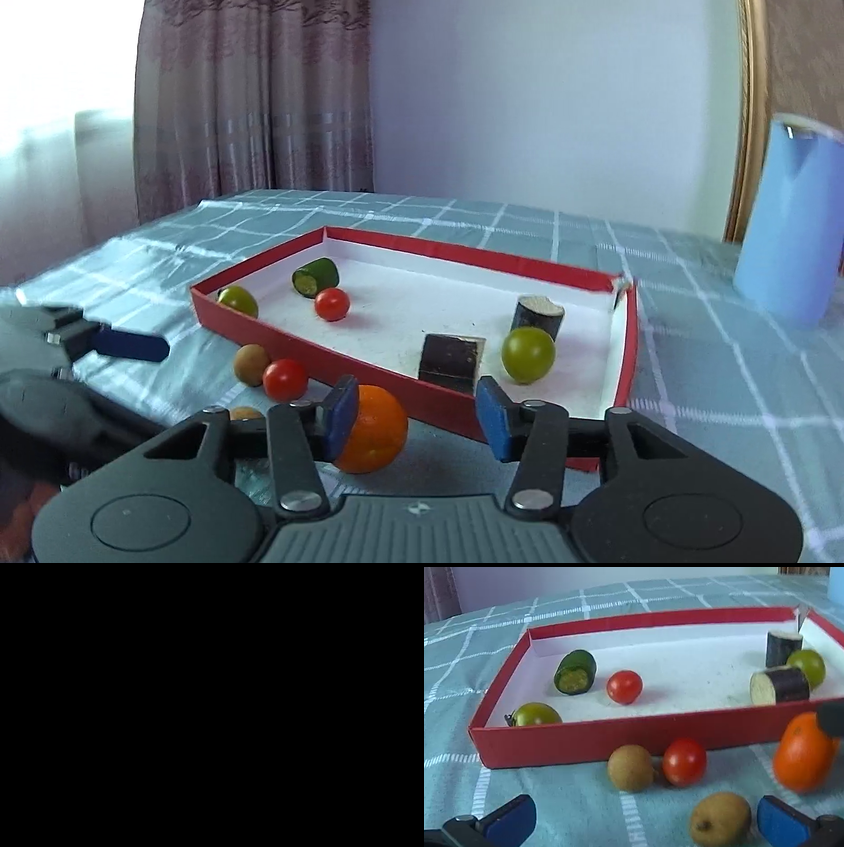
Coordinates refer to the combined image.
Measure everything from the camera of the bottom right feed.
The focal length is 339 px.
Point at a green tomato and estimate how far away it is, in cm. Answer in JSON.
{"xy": [535, 715], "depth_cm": 20.4}
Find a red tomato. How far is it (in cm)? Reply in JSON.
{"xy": [684, 762], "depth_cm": 18.0}
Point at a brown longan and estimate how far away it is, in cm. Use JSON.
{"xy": [720, 821], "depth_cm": 14.2}
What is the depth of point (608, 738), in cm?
19.7
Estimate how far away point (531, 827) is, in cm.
12.8
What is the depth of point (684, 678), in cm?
29.2
